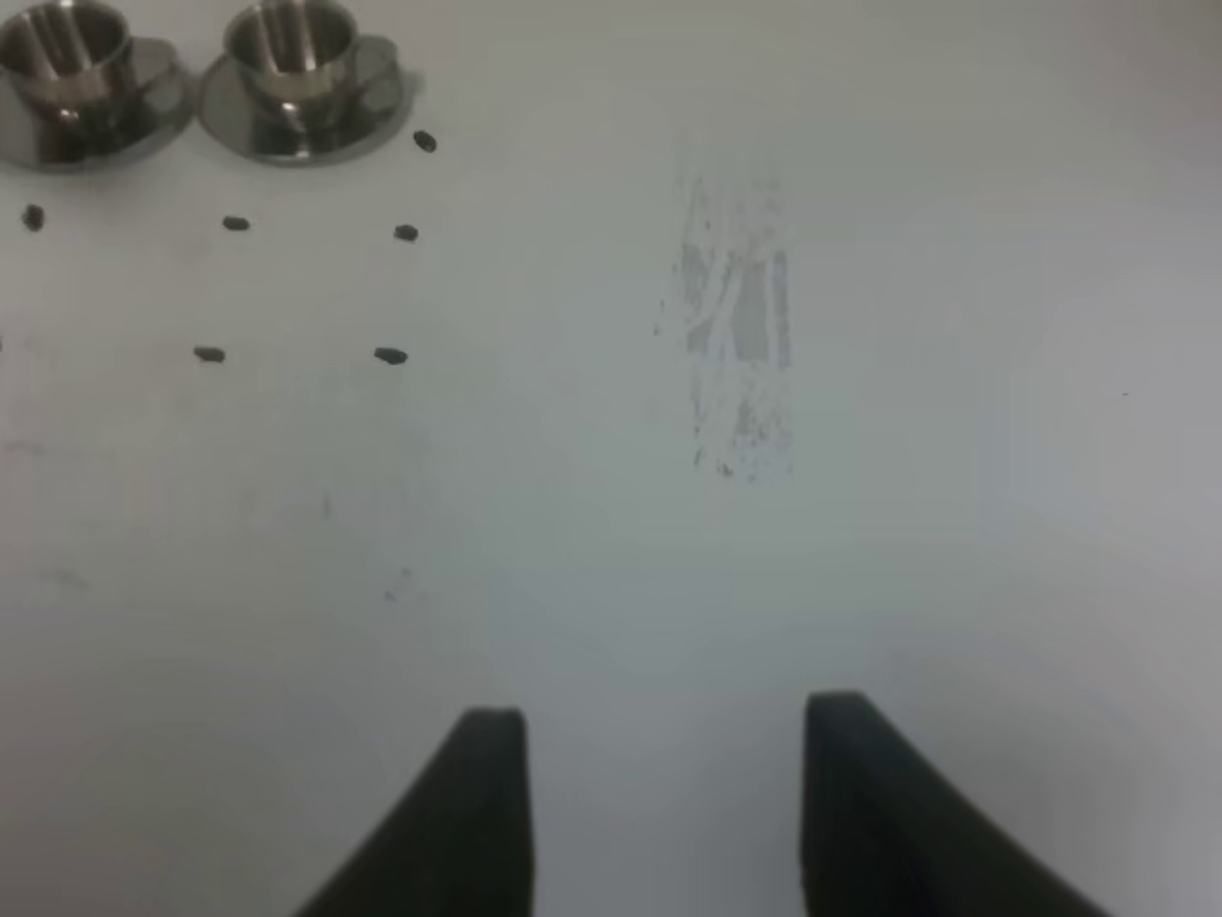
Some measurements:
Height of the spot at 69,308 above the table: 0.0 centimeters
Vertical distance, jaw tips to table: 23.5 centimeters
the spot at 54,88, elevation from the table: 3.7 centimeters
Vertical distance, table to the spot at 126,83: 2.4 centimeters
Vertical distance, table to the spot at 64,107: 2.7 centimeters
